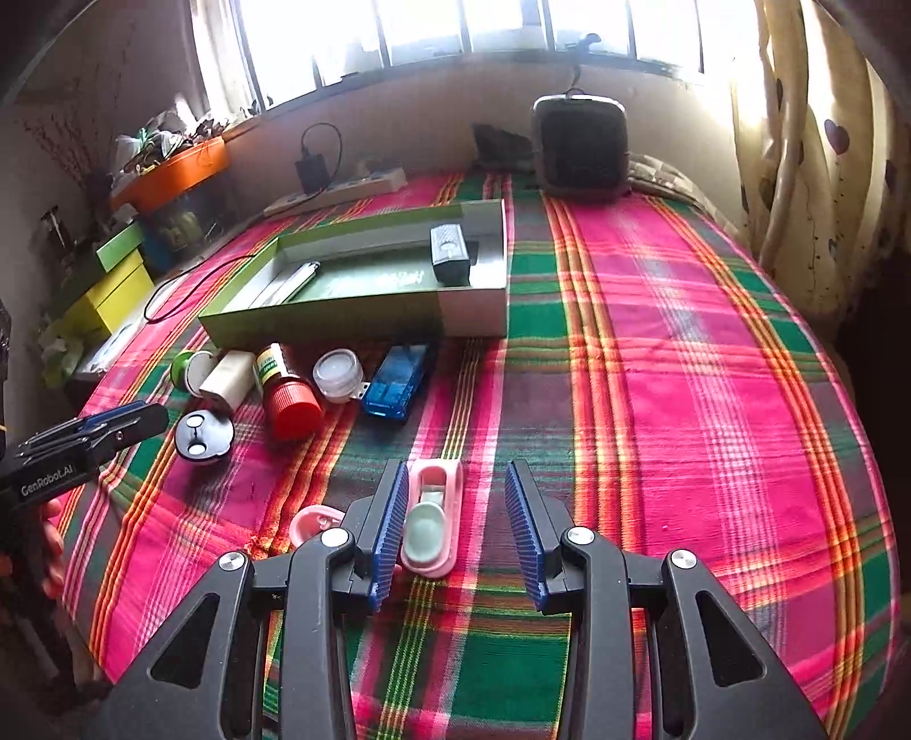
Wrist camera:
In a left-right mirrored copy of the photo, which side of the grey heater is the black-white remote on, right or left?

right

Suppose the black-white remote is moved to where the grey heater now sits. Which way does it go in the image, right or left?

right

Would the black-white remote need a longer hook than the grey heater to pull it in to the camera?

no

